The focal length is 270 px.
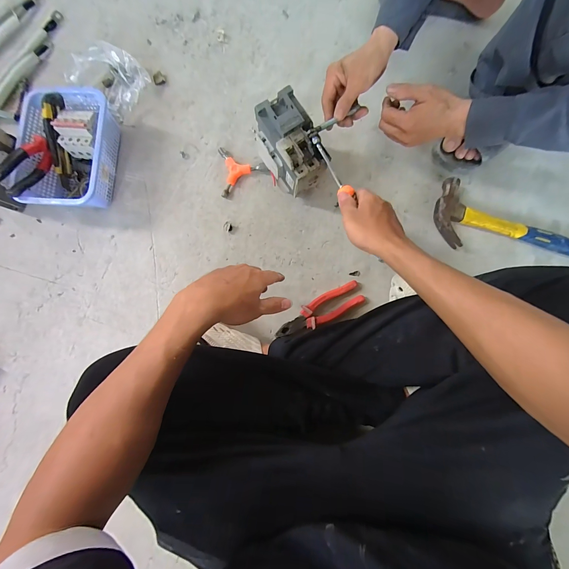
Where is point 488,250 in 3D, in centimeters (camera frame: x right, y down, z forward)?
(40.2, -6.7, 52.8)

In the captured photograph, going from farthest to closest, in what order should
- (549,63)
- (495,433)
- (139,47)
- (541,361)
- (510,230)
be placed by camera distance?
(139,47), (510,230), (549,63), (495,433), (541,361)

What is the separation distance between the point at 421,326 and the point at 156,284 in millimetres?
485

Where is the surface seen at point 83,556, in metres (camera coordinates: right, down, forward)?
(-0.154, 0.209, 0.207)

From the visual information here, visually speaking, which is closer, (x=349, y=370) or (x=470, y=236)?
(x=349, y=370)

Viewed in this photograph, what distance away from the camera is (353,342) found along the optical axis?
0.41 meters

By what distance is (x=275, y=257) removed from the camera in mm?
547

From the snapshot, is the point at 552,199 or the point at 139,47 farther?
the point at 139,47

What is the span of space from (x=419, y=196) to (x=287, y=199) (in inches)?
10.67

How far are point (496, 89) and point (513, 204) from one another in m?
0.21

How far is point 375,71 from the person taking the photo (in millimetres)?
422

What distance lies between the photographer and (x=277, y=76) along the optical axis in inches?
23.56

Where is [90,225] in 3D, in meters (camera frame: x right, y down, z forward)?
(-0.411, -0.125, 0.569)

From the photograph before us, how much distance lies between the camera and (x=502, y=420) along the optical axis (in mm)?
287

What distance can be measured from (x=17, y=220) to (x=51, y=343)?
0.911 feet

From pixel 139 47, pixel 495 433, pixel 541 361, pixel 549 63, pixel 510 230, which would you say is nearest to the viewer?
pixel 541 361

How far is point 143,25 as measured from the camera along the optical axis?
62.5 centimetres

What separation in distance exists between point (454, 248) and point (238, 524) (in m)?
0.56

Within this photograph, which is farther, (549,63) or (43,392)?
(43,392)

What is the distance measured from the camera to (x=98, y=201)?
516mm

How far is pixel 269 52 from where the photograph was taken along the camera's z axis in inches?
23.61

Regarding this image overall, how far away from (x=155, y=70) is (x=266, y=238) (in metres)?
0.46

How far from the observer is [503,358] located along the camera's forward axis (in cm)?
23.8
